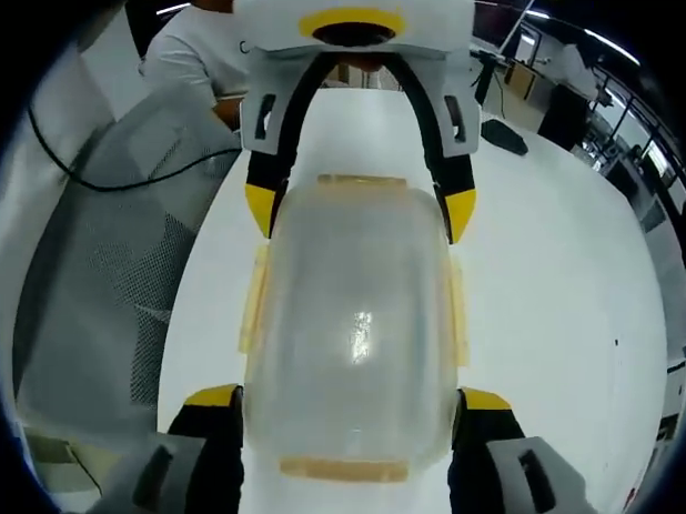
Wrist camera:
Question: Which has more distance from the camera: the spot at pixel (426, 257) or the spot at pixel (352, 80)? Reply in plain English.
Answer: It's the spot at pixel (352, 80).

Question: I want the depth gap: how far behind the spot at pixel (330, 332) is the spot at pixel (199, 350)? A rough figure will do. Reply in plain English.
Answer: About 1in further away.

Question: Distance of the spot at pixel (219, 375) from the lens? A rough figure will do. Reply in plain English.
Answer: Close to 6in.

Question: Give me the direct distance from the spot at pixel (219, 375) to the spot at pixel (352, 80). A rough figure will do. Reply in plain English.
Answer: 75in

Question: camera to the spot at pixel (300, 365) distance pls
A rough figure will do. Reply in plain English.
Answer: Approximately 5in.

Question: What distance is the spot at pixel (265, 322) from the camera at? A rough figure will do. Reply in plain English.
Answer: Approximately 6in.

